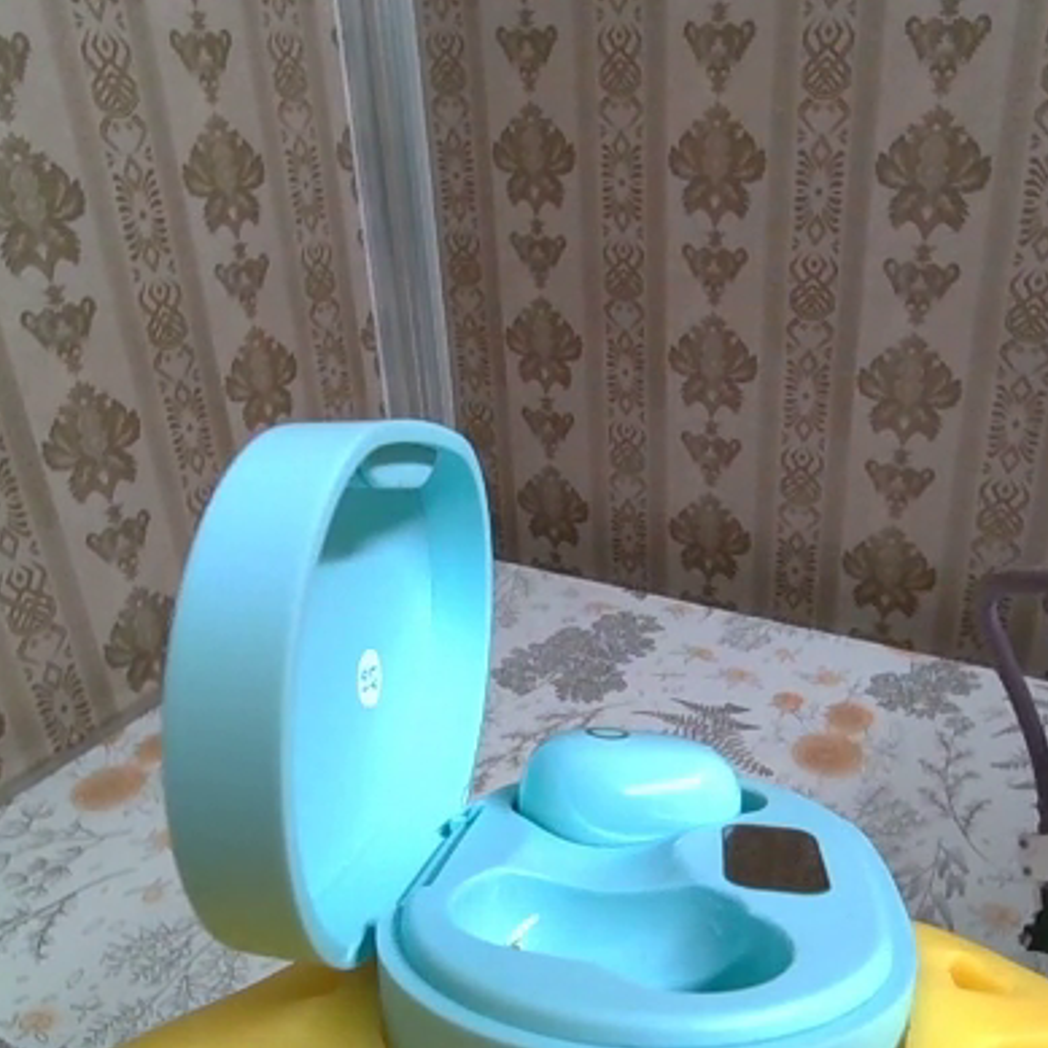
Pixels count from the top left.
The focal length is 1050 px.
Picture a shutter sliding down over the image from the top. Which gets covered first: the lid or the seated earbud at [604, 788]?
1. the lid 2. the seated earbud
1. the lid
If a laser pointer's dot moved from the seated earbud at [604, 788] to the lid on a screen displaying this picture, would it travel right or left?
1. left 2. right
1. left
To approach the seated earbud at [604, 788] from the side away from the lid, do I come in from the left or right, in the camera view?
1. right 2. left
1. right
